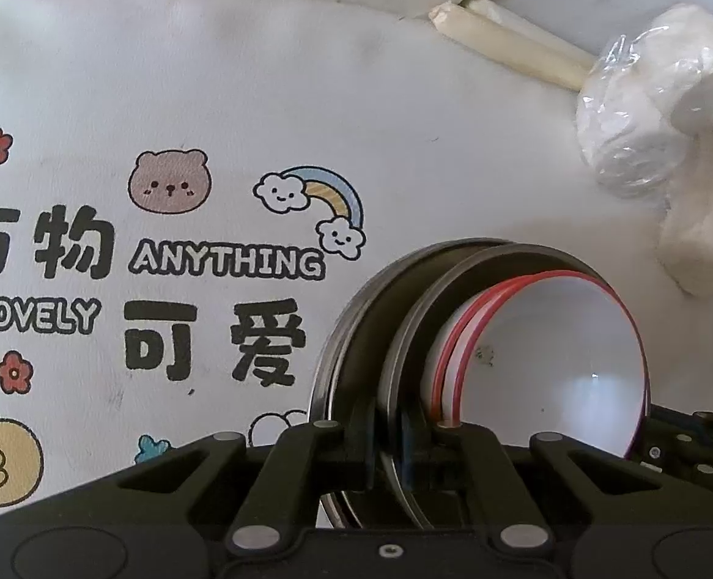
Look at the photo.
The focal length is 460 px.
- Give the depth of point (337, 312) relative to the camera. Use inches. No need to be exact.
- approx. 8 inches
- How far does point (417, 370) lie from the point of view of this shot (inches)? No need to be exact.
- approx. 6 inches
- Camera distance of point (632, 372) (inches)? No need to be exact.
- approx. 6 inches
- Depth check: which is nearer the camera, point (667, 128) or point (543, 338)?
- point (543, 338)
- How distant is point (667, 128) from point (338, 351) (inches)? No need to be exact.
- approx. 9 inches
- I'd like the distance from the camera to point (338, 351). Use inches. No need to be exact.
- approx. 6 inches
